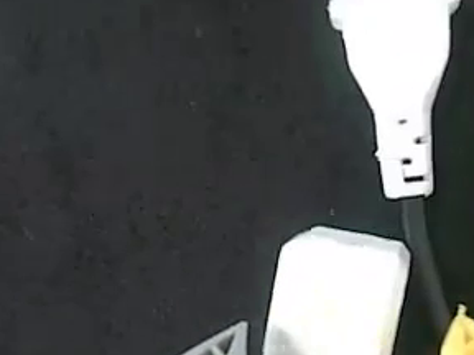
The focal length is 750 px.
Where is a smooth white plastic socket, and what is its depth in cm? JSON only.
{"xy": [338, 293], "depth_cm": 12.7}
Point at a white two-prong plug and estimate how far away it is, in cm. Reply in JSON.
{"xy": [394, 27], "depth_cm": 13.5}
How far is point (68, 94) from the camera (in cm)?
15.2
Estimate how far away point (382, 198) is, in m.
0.147
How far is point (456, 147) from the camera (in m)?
0.145
